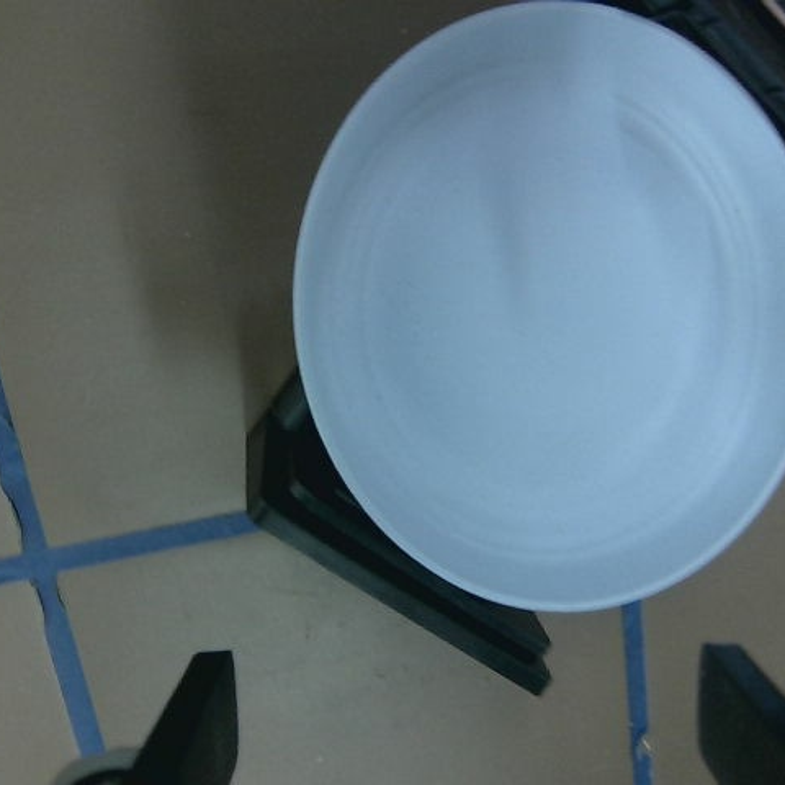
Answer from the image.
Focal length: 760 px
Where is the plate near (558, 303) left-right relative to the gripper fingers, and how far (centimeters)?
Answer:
4.5 cm right
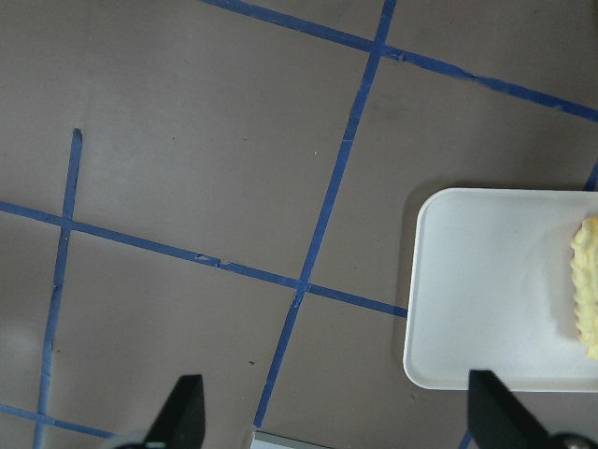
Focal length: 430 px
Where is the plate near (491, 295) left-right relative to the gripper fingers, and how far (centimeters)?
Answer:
18.3 cm right
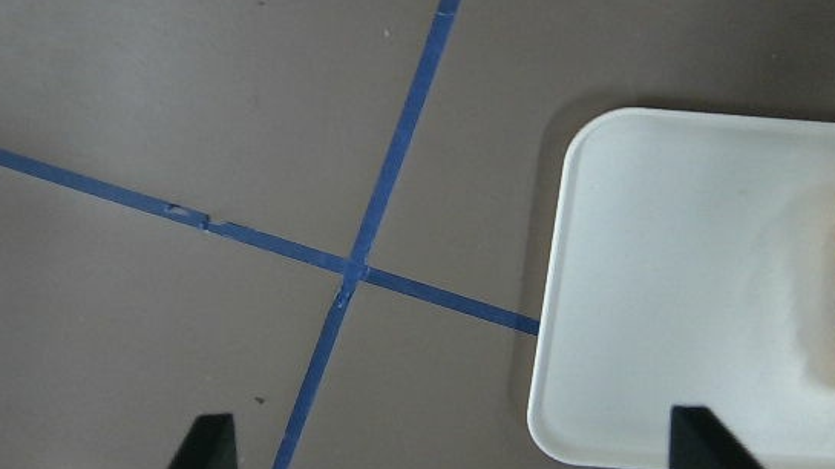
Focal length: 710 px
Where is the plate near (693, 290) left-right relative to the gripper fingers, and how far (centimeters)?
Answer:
15.8 cm right
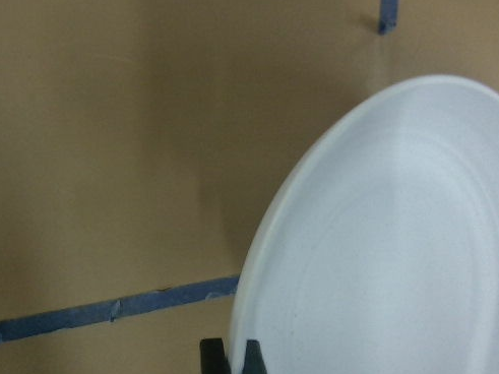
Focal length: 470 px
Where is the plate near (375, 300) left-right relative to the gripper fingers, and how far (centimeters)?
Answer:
6.3 cm right
